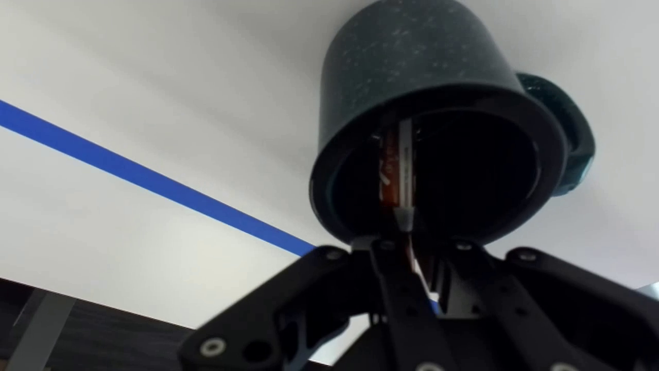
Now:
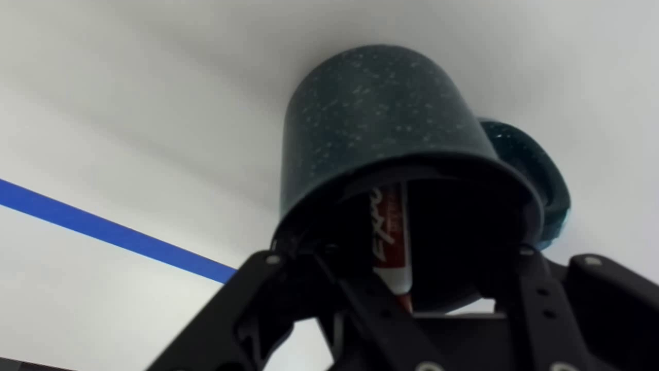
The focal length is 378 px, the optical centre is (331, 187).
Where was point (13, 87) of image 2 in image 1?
[99, 60]
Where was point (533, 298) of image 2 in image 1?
on the gripper
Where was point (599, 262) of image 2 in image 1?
on the gripper
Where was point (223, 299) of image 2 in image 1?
on the gripper
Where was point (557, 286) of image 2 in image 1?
on the gripper
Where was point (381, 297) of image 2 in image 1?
on the gripper
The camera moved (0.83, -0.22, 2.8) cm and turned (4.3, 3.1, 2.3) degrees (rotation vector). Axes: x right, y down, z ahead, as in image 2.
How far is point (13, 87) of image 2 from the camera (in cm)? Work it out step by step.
In image 1: (99, 60)
Lens distortion: small
Without the rotation = (99, 60) rotated by (-4.3, -3.1, -2.3) degrees = (71, 97)
Parallax in x = 71 − 13 = 58 px
Pixels from centre = 71 − 331 = -260 px
Depth = (focal length × move right − pixels from centre × move ahead) / parallax = (378 × 0.83 − (-260) × 2.8) / 58 = (313.74 − (-728)) / 58 = 1041.74 / 58 = 18.0 cm
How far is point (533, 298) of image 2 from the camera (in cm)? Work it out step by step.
In image 1: it moves with the camera, so can't triangulate
Depth by eye ≈ 9.3 cm
